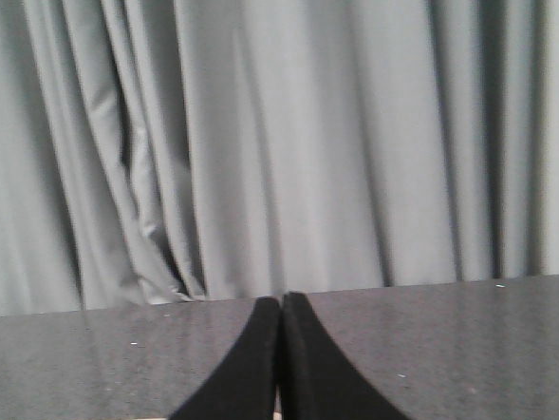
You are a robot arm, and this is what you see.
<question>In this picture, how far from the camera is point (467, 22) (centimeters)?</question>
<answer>About 62.9 centimeters</answer>
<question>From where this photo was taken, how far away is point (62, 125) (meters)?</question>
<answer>About 0.754 meters</answer>
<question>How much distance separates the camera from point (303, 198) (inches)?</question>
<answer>About 28.7 inches</answer>
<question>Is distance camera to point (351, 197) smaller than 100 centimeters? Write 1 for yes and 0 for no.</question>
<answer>1</answer>
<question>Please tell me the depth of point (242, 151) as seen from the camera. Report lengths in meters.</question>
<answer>About 0.751 meters</answer>
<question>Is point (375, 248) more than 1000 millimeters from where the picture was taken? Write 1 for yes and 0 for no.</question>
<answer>0</answer>
